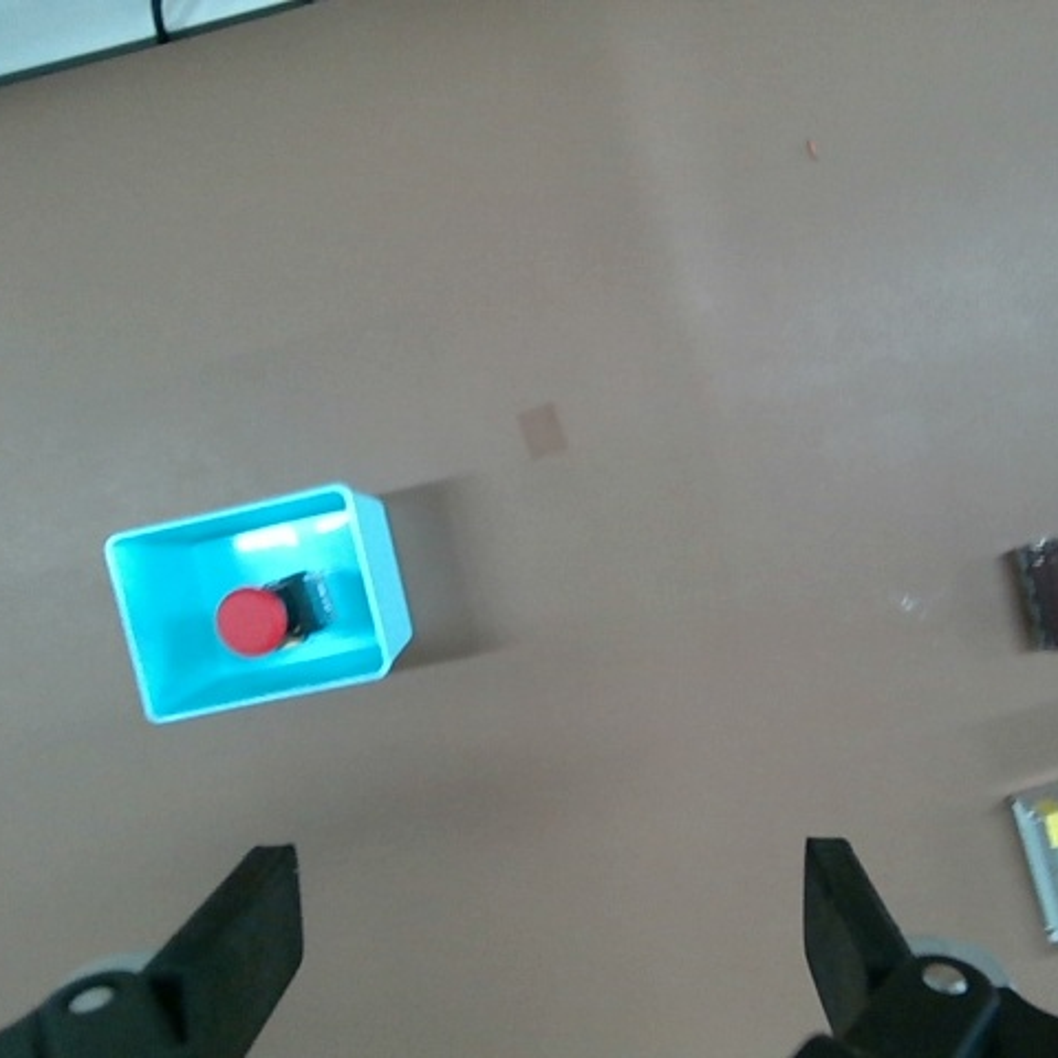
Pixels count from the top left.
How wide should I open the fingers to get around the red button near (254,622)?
Approximately 3.8 centimeters.
